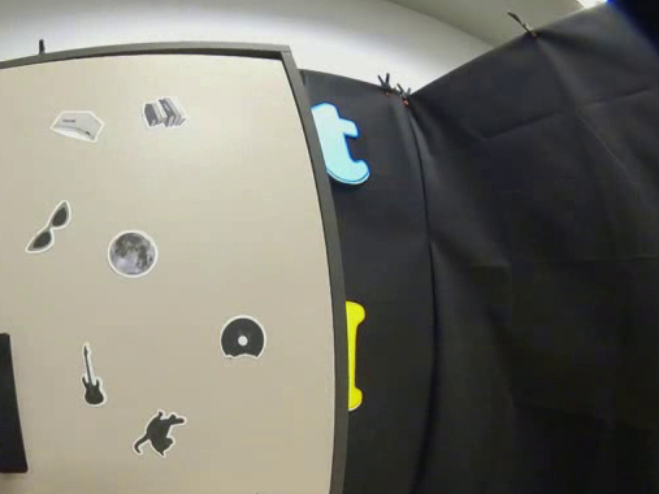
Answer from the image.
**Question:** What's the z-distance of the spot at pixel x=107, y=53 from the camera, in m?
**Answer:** Depth: 0.416 m.

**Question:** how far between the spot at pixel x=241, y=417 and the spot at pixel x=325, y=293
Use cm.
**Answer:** Just about 17.2 cm.

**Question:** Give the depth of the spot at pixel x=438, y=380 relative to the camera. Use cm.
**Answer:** The spot at pixel x=438, y=380 sits about 129.3 cm away.

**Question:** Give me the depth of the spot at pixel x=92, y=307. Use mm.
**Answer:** Around 351 mm.

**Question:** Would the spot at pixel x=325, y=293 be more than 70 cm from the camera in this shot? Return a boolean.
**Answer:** False

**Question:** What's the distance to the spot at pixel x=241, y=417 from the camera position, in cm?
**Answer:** 39.0 cm or so.

